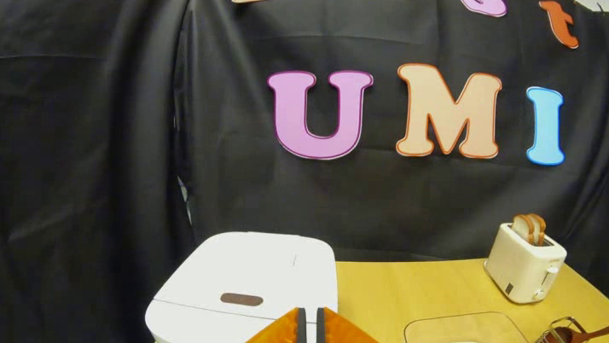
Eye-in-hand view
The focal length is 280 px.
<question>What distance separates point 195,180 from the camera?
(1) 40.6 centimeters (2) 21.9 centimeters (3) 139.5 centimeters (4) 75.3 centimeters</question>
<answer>(4)</answer>
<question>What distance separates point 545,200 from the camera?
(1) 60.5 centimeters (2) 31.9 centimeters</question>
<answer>(1)</answer>
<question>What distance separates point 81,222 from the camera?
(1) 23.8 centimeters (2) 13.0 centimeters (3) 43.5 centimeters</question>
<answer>(3)</answer>
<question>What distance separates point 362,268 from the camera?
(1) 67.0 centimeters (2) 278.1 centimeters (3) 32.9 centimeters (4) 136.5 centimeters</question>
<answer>(1)</answer>
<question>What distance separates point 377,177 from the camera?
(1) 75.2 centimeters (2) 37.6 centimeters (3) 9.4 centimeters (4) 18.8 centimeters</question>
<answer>(1)</answer>
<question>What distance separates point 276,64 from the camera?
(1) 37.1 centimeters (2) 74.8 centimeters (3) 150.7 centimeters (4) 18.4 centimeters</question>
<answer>(2)</answer>
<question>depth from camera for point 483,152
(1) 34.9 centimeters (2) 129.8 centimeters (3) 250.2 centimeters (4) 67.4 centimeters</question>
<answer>(4)</answer>
